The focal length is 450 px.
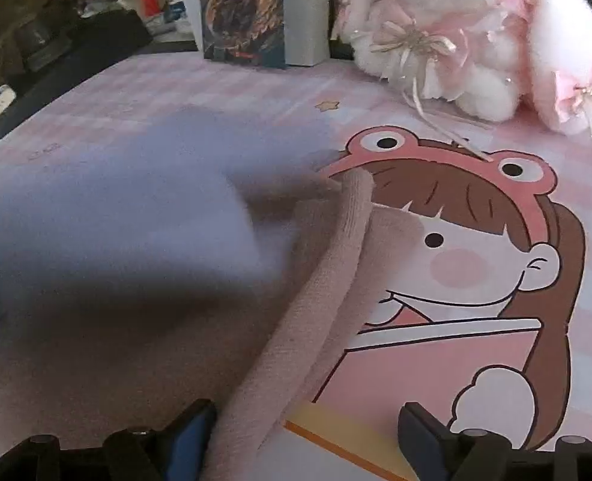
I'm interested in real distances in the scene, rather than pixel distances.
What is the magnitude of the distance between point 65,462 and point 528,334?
0.176 m

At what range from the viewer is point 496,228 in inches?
8.67

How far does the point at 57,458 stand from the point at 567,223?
9.77 inches

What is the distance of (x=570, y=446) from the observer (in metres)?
0.073

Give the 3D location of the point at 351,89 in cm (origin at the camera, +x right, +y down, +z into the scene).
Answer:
(4.7, -13.1, 37.0)

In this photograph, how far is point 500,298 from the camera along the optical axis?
187 millimetres

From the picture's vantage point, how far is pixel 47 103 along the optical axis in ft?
1.855

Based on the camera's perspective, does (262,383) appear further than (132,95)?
No

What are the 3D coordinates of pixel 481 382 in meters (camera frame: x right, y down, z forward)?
(0.073, 0.054, 0.159)

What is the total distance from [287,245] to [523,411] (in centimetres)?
12.1

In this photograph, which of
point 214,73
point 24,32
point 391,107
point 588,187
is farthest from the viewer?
point 24,32

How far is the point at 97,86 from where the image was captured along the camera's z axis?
55.8 cm

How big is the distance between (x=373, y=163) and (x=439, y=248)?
0.288 ft

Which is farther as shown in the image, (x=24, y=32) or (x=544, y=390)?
(x=24, y=32)

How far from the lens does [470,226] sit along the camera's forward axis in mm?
224

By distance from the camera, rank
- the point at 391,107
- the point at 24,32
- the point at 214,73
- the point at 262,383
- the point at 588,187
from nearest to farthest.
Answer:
the point at 262,383 → the point at 588,187 → the point at 391,107 → the point at 214,73 → the point at 24,32

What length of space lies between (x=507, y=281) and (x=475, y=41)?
0.175 meters

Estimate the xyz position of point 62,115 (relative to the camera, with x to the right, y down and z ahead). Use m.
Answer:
(-0.296, -0.169, 0.506)

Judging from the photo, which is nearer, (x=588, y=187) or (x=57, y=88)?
(x=588, y=187)

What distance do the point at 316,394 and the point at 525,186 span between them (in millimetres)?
176

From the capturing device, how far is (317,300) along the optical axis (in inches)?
6.46

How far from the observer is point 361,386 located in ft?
0.552

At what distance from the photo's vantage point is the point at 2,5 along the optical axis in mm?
528
